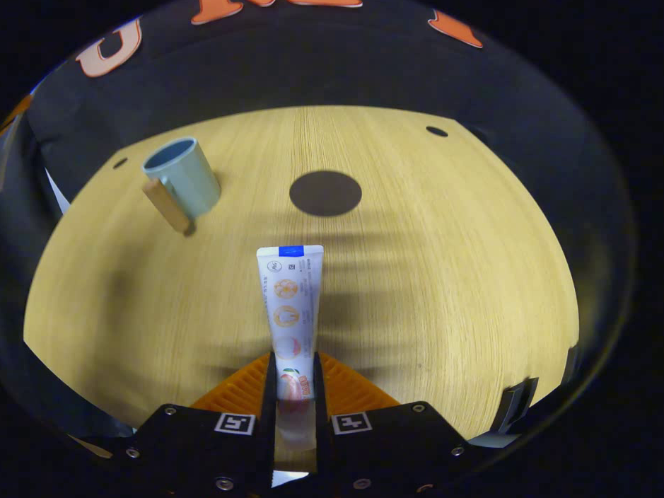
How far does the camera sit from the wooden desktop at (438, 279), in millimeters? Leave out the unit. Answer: 208
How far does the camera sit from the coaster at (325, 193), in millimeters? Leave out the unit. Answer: 270
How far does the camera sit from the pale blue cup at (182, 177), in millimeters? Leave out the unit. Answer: 194
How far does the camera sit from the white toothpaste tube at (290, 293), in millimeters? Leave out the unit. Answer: 108
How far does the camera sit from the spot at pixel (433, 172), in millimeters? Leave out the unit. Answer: 314
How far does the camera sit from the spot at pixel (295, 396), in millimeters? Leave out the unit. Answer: 110
